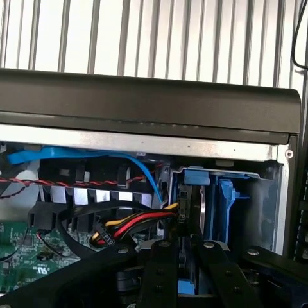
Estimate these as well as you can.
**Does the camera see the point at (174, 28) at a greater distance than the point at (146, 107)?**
yes

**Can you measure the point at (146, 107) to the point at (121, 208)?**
They're about 0.112 m apart.

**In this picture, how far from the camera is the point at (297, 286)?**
Around 0.080 m.

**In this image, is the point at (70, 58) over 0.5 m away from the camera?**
no

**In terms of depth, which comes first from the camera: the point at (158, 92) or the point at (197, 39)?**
The point at (158, 92), by the look of it.

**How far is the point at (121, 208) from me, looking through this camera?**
The depth is 0.231 m.

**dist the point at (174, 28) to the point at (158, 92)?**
~0.218 m

